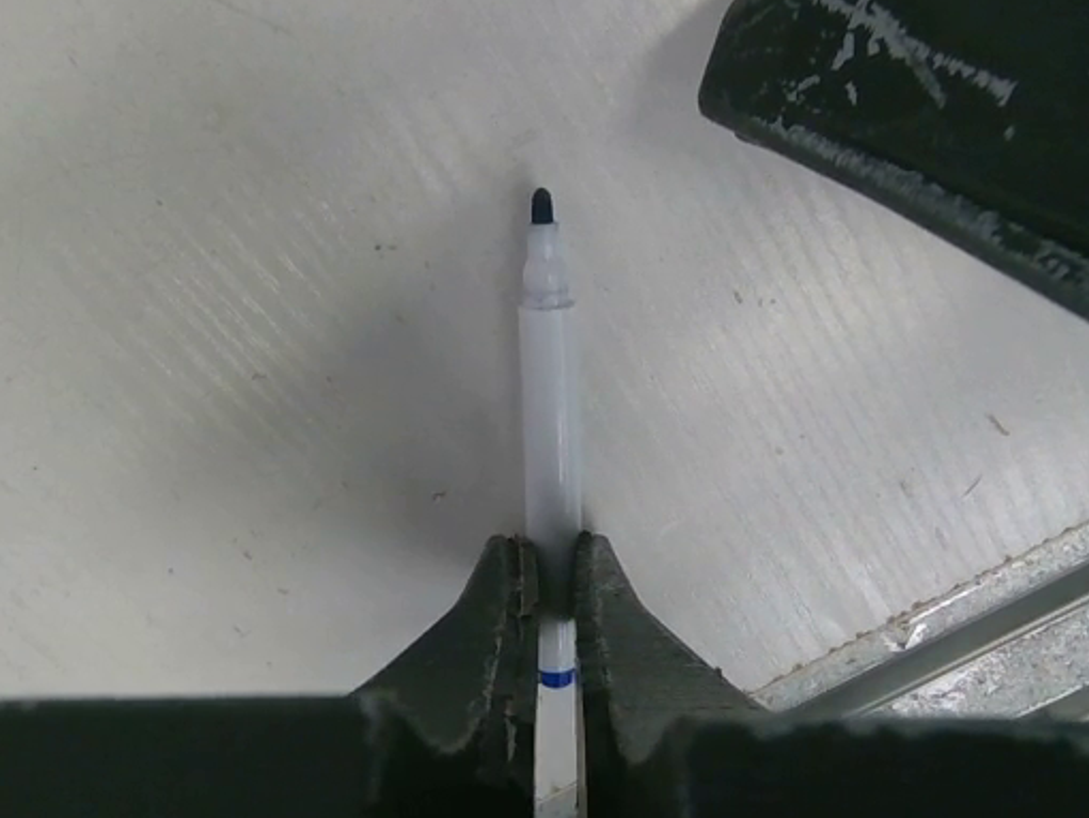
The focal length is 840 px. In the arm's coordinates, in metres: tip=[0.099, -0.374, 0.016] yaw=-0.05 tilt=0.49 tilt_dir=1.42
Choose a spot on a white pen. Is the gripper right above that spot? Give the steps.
White pen: at (551, 455)
Spot straight below the gripper: (560, 546)
Offset right in the image ≈ -0.001 m
Offset up in the image ≈ 0.020 m
Image right, in the arm's axes = (cos(yaw), sin(yaw)) = (cos(-0.05), sin(-0.05)) = (0.999, -0.050)
Image up, in the arm's axes = (-sin(yaw), cos(yaw)) = (0.050, 0.999)
Move = offset right × image right + offset up × image up = -0.001 × (0.999, -0.050) + 0.020 × (0.050, 0.999) = (0.000, 0.020) m
New position = tip + move = (0.099, -0.374) + (0.000, 0.020) = (0.099, -0.354) m
Length of the move = √(0.000² + 0.020²) = 0.02000 m
Lined up (within 0.02 m)? 0.02000 ≥ 0.02, so no
